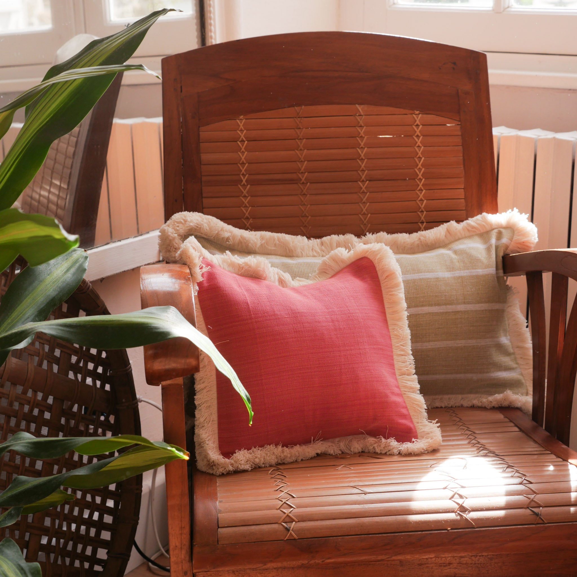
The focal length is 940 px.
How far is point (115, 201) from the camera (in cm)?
154.8
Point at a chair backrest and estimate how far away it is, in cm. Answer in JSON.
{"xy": [328, 133], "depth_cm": 148.1}
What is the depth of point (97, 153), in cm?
149.4
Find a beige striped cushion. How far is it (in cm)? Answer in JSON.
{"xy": [440, 302], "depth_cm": 138.4}
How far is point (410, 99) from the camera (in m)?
1.486
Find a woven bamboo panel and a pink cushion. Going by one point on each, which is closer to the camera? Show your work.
Woven bamboo panel: pixel (334, 171), depth ≈ 148.7 cm
Pink cushion: pixel (303, 359), depth ≈ 123.7 cm
Comparison: 123.7 < 148.7
Closer to the camera: pink cushion
